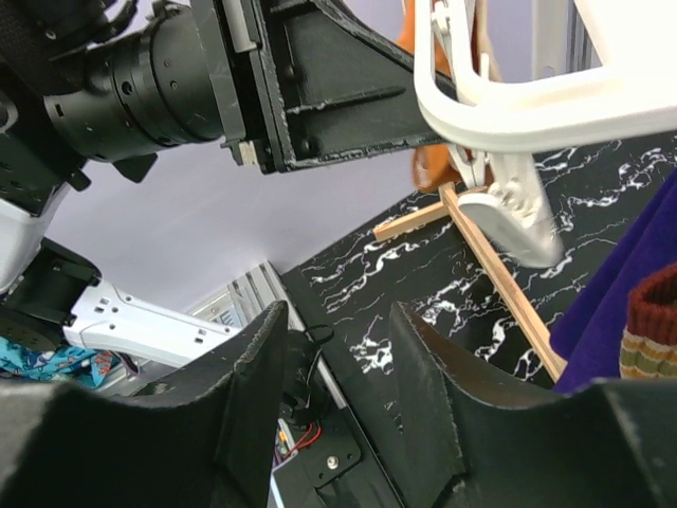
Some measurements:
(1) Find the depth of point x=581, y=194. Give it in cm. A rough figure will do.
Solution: Maybe 63 cm.
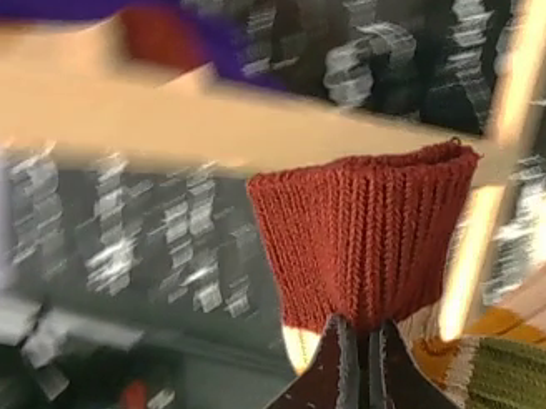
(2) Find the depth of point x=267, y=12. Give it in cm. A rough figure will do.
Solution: Maybe 52 cm.
